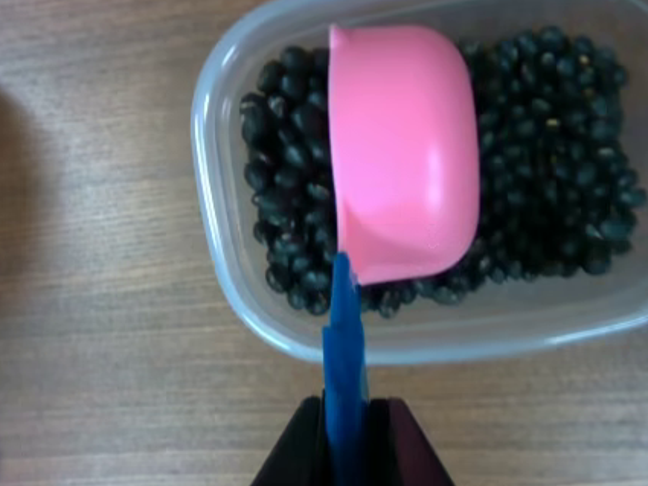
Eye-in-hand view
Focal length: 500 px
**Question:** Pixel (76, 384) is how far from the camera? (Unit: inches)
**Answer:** approx. 10.0 inches

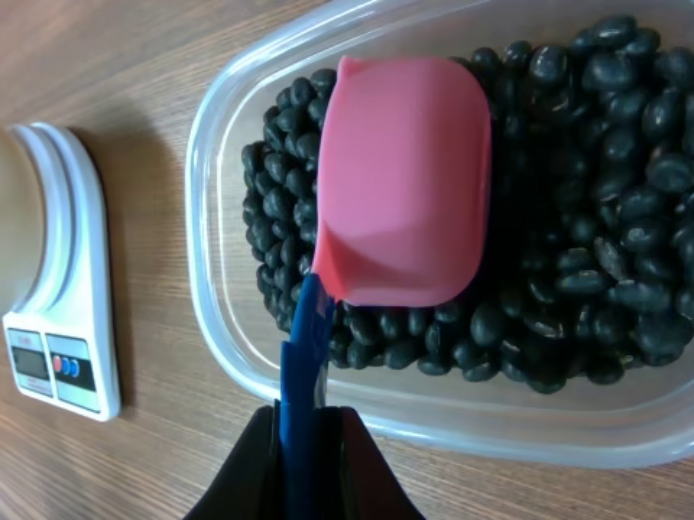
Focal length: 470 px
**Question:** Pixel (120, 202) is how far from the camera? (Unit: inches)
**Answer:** approx. 12.4 inches

